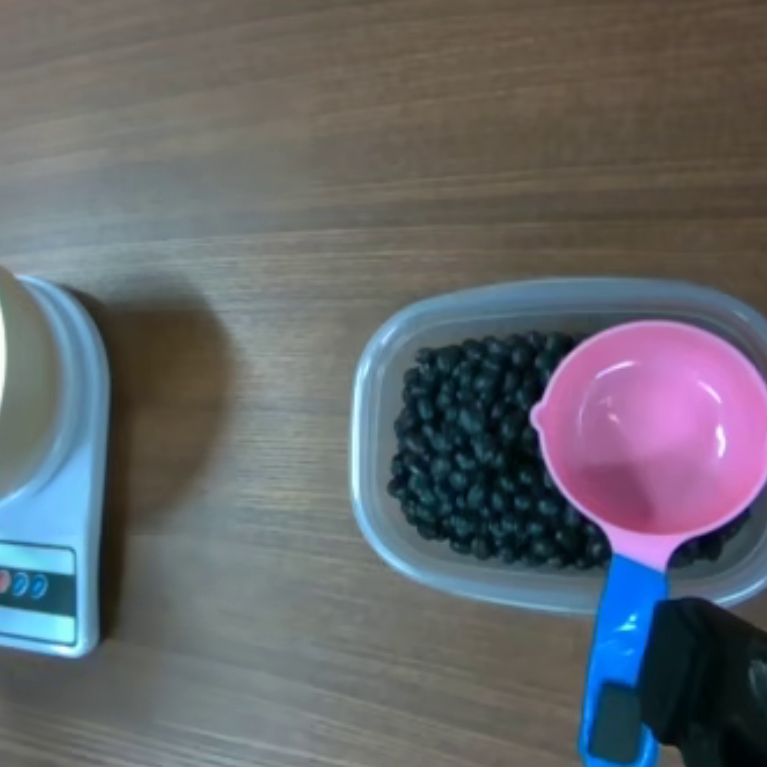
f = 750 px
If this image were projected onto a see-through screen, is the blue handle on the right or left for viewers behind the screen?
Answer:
left
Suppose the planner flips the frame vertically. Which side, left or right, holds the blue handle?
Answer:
right
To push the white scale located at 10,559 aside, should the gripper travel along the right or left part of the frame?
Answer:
left
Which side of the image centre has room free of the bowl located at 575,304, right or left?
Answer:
left
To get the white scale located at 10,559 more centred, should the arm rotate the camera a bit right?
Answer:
no
